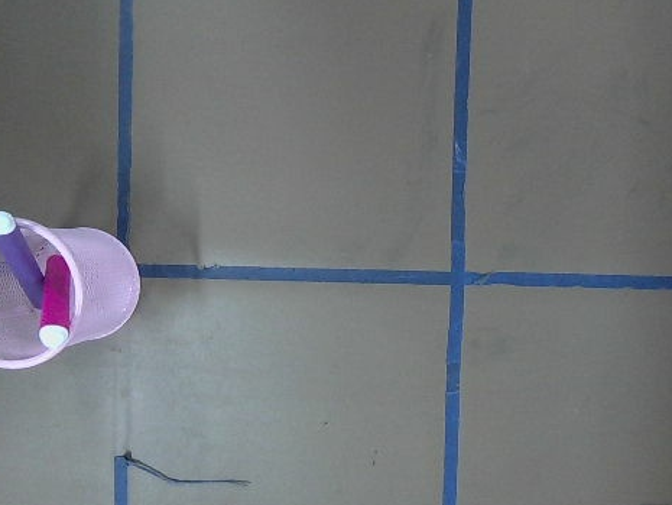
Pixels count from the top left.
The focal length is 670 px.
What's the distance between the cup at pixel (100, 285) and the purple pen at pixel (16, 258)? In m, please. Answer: About 0.050 m, straight-line.
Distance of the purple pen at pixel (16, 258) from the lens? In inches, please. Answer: 16.3 in, roughly.
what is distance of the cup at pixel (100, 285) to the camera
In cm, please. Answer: The depth is 43.8 cm.
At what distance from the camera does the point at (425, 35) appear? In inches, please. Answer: Maybe 19.1 in.
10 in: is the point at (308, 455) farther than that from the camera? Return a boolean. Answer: True
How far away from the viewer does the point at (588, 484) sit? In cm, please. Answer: 48.0 cm from the camera.
